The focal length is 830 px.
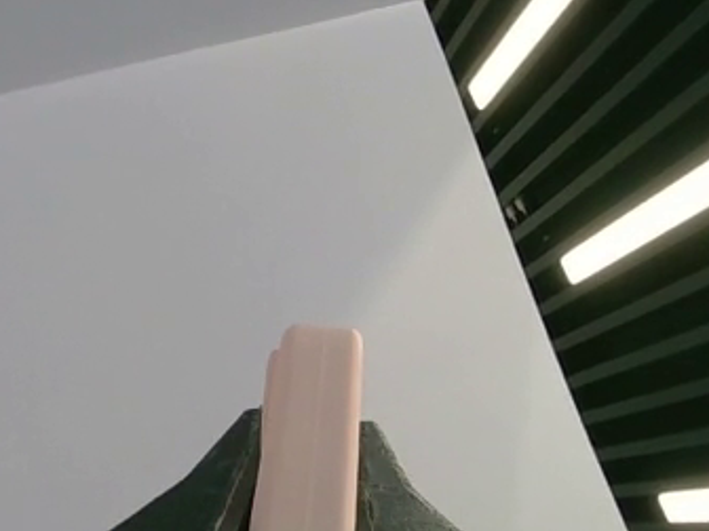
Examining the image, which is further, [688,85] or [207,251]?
[688,85]

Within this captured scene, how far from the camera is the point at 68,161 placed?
95.4 cm

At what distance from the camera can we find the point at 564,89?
2.857 m

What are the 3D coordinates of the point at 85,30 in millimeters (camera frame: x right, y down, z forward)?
(-288, -251, 905)

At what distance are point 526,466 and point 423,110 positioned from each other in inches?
18.62

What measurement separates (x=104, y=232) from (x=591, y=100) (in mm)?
2229

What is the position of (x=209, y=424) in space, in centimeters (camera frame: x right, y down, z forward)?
(-15.8, 17.4, 89.4)

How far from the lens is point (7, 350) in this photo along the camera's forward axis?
2.826ft

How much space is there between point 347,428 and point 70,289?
0.854 meters

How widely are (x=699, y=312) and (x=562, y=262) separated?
0.631 m

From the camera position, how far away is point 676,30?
2.337 m

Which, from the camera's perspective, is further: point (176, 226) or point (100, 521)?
point (176, 226)

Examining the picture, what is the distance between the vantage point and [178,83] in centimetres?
102.2

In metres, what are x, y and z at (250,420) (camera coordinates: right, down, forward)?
(-0.017, 0.026, 0.136)

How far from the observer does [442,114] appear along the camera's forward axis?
43.66 inches

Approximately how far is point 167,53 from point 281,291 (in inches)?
12.58

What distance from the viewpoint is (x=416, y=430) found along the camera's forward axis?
964 millimetres

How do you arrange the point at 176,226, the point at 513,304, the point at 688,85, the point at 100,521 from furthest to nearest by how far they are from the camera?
the point at 688,85 > the point at 513,304 > the point at 176,226 > the point at 100,521

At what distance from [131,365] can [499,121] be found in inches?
104.89

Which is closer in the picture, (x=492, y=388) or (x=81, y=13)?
(x=81, y=13)

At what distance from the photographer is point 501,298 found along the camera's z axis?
1056mm

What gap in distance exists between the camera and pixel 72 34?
90.5cm

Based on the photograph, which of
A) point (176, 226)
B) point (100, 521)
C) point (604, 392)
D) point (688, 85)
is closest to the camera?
point (100, 521)
